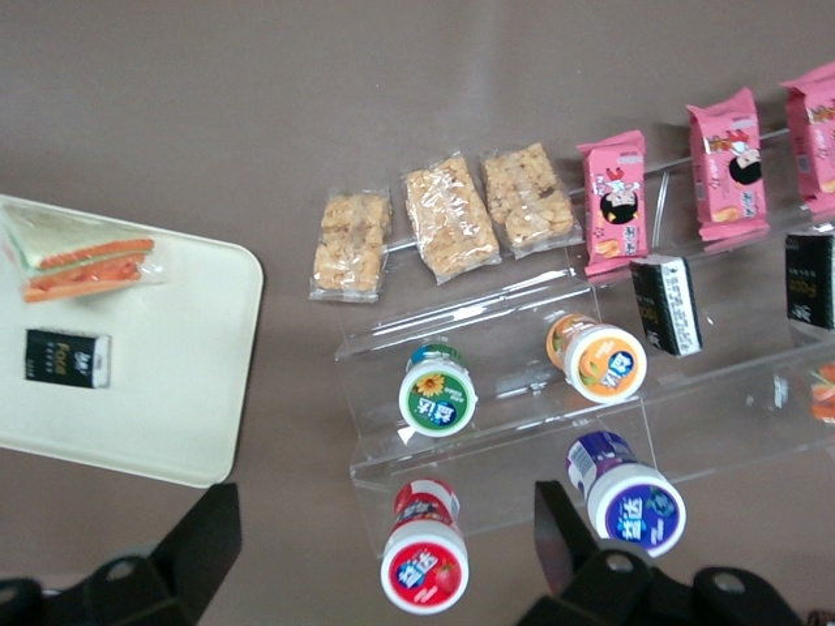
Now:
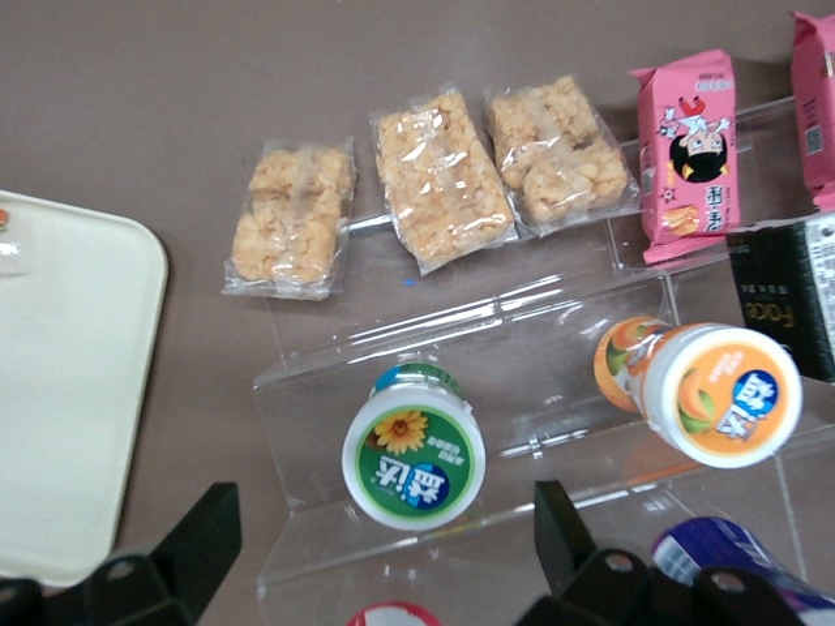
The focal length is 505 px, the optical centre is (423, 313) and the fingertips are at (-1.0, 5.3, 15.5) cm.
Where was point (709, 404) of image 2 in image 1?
[595, 370]
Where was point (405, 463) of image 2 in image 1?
[432, 401]
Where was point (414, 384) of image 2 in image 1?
[435, 359]
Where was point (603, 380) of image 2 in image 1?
[551, 353]
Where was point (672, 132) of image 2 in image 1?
[602, 191]
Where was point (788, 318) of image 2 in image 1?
[655, 318]
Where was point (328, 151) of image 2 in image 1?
[373, 199]
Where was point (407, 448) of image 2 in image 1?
[433, 393]
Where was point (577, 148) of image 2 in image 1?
[542, 195]
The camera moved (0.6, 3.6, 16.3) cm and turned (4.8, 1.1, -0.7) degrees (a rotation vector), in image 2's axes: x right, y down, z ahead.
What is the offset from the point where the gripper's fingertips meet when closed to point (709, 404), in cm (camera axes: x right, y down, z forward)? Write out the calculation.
Same point in image 1: (595, 370)
Lens distortion: small
Corrected for the turn = (595, 370) rotated by (-4.8, -1.1, 0.7) degrees = (585, 415)
Disparity in x = 585 - 709 = -124 px
Pixels from centre = 585 - 423 = 162 px
Depth = (focal length * move right - pixels from centre * move ahead) / disparity = (505 * 0.6 - 162 * 16.3) / (-124) = (303 - 2640.6) / (-124) = -2337.6 / (-124) = 18.9 cm
Right of the camera = (x - centre x) * depth / focal length = (709 - 423) * 18.9 / 505 = 10.7 cm
Down from the camera = (y - centre y) * depth / focal length = (404 - 313) * 18.9 / 505 = 3.4 cm
From the fingertips = (right, down, depth) - fingertips = (10.7, 3.4, 18.9) - (-1.0, 5.3, 15.5) = (11.7, -1.9, 3.4) cm
Between the fingers? no
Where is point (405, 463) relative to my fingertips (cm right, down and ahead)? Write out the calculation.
Same point in image 1: (432, 401)
Lens distortion: small
Corrected for the turn = (432, 401) rotated by (-4.8, -1.1, 0.7) degrees = (421, 445)
Disparity in y = 445 - 463 = -18 px
Pixels from centre = 445 - 313 = 132 px
Depth = (focal length * move down - pixels from centre * move ahead) / disparity = (505 * 3.6 - 132 * 16.3) / (-18) = (1818 - 2151.6) / (-18) = -333.6 / (-18) = 18.5 cm
Right of the camera = (x - centre x) * depth / focal length = (405 - 423) * 18.5 / 505 = -0.7 cm
Down from the camera = (y - centre y) * depth / focal length = (463 - 313) * 18.5 / 505 = 5.5 cm
From the fingertips = (right, down, depth) - fingertips = (-0.7, 5.5, 18.5) - (-1.0, 5.3, 15.5) = (0.3, 0.2, 3.0) cm
Between the fingers? no
